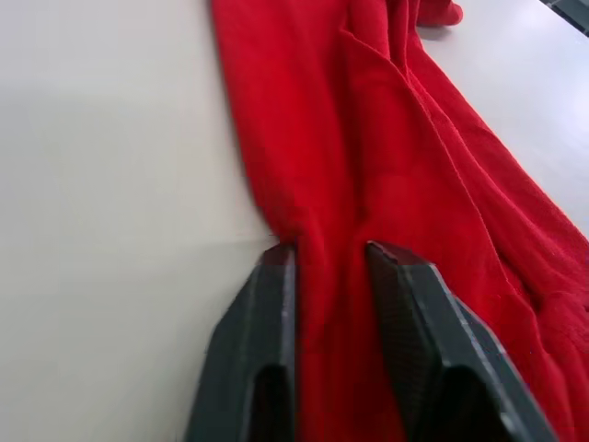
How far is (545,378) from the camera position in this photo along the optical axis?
0.09m

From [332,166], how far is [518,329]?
0.07 meters

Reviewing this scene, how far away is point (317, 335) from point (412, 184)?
0.06m

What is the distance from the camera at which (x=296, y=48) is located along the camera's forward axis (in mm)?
144

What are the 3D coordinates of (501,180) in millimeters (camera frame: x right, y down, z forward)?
(86, -16, 149)

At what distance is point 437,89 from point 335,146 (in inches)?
3.17

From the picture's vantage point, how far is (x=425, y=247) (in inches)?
4.19

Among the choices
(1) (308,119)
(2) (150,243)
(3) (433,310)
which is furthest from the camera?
(1) (308,119)

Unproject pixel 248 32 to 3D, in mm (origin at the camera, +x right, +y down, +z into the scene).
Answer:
(-18, -73, 139)

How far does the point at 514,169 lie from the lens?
0.15 m

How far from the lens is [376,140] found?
4.85 inches

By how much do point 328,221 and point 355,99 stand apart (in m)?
0.06

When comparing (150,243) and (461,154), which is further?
(461,154)

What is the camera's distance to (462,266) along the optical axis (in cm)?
10.4

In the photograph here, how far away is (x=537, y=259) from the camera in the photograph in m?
0.12

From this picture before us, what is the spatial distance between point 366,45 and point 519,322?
117 millimetres

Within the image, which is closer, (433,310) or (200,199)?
(433,310)

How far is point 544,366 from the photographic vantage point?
0.306 feet

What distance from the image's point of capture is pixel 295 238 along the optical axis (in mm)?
96

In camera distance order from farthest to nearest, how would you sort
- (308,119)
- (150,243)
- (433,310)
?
(308,119), (150,243), (433,310)

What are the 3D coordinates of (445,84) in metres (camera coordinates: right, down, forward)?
(0.072, -0.065, 0.172)

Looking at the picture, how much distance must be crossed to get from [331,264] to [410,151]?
5.3 cm
